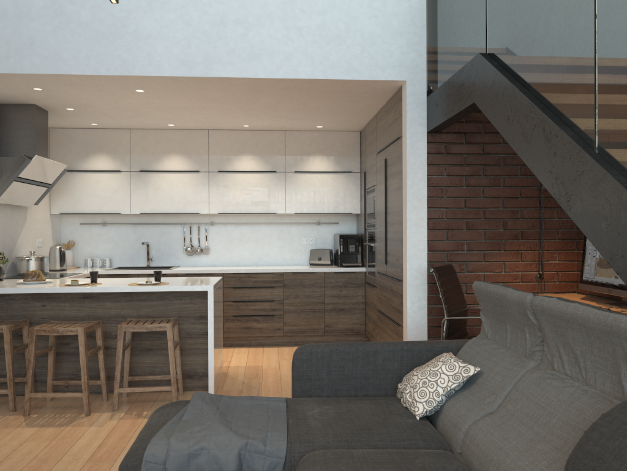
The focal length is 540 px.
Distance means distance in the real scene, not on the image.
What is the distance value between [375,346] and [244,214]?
3601 mm

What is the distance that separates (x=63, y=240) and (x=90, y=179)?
85 centimetres

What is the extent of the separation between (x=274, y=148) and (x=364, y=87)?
2.00 meters

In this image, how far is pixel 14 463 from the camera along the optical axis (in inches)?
115

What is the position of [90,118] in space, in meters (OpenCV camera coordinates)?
(-2.25, -1.18, 5.49)

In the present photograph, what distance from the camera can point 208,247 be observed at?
6419 millimetres

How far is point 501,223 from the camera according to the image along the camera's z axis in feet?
13.9

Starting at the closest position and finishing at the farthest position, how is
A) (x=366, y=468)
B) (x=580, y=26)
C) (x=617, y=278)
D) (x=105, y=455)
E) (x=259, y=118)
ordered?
(x=366, y=468), (x=580, y=26), (x=105, y=455), (x=617, y=278), (x=259, y=118)

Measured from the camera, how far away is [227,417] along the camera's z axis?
7.70ft

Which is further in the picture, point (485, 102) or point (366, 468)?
point (485, 102)

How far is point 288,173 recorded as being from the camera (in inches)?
243

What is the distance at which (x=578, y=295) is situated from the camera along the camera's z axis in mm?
4124

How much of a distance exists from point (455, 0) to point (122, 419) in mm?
3580

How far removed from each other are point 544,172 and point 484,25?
1218mm

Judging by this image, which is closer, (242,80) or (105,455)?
(105,455)

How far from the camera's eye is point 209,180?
612 centimetres

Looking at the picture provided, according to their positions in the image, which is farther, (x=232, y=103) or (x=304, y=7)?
(x=232, y=103)

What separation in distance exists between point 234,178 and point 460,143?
278 centimetres

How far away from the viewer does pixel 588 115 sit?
2144 millimetres

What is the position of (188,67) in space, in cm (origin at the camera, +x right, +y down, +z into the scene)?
(-92, -125, 403)

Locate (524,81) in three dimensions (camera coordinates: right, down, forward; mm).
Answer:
(1039, -755, 2674)

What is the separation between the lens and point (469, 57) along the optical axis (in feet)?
11.2

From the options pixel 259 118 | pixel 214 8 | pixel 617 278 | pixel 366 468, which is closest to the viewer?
pixel 366 468
